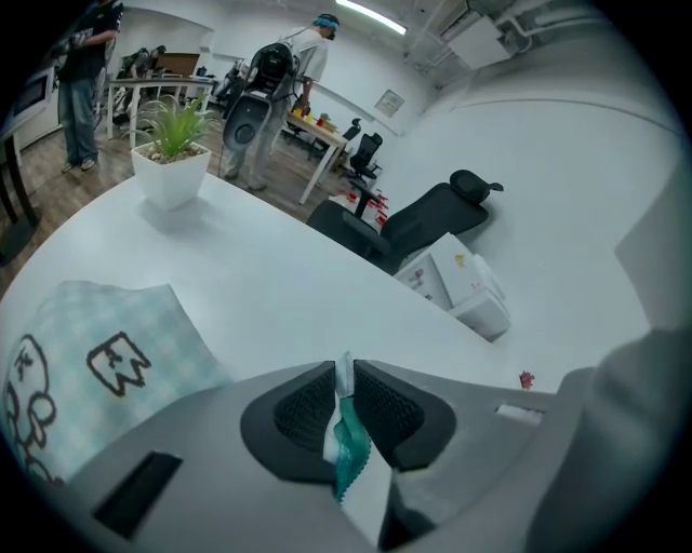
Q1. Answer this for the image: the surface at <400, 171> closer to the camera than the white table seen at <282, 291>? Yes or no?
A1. no

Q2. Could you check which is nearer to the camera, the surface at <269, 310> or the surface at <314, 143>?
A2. surface at <269, 310>

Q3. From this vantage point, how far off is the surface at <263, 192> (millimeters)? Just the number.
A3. 1461

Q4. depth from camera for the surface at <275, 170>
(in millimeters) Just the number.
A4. 1880

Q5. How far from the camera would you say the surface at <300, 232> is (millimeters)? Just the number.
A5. 174

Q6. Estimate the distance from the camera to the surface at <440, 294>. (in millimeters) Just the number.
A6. 457

